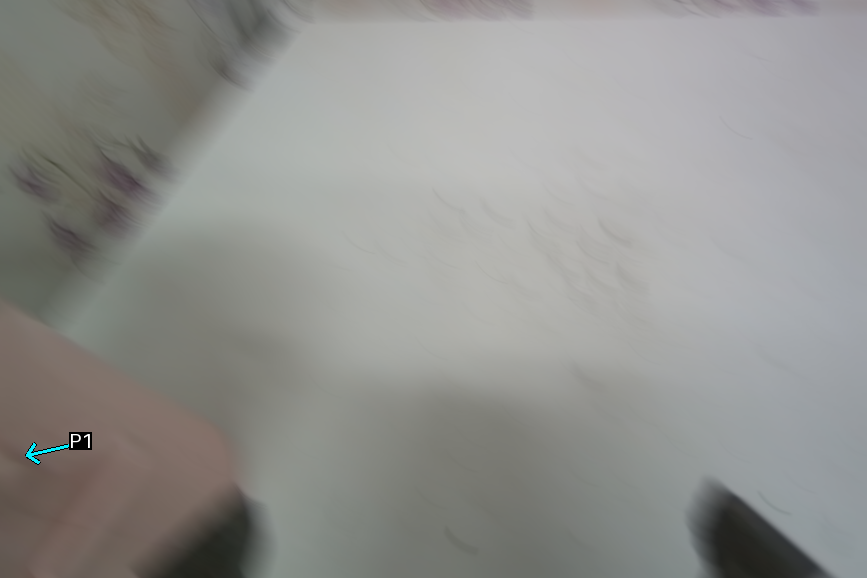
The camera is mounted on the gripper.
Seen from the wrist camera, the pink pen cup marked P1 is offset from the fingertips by 9.8 cm left.
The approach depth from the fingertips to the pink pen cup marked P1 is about 0.5 cm.
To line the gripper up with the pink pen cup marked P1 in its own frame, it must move 1.1 cm up.
